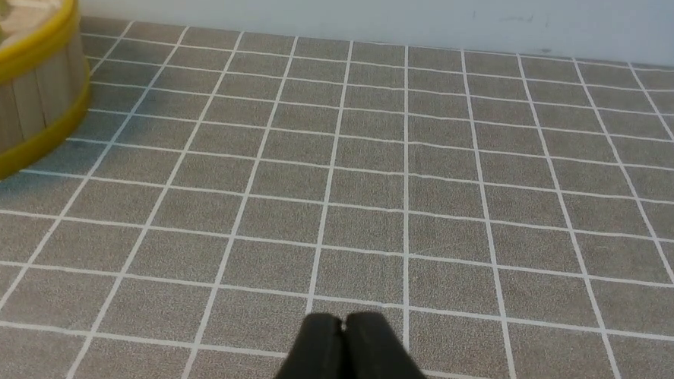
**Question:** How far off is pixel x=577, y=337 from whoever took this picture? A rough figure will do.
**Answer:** 13 inches.

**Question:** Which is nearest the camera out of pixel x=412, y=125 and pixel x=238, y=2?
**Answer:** Pixel x=412, y=125.

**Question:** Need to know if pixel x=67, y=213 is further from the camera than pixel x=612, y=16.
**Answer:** No.

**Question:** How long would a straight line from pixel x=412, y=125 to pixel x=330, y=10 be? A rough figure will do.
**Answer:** 6 inches.

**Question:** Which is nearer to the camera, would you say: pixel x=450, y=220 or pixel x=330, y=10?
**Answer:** Pixel x=450, y=220.

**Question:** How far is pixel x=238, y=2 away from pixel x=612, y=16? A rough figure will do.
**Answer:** 12 inches.

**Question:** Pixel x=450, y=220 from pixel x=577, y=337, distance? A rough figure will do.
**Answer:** 4 inches.

